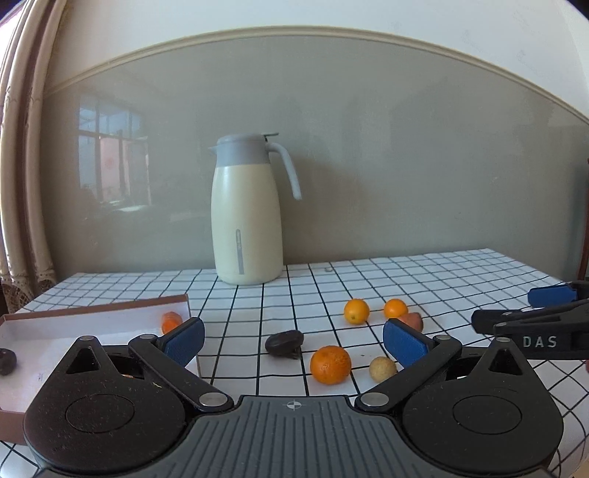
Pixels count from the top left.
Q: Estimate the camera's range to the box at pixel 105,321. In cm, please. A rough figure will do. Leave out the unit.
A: 31
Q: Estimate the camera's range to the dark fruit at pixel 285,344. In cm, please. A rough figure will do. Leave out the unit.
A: 28
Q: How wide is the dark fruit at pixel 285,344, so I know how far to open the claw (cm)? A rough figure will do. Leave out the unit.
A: 4
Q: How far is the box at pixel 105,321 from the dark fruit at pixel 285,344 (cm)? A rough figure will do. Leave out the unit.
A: 25
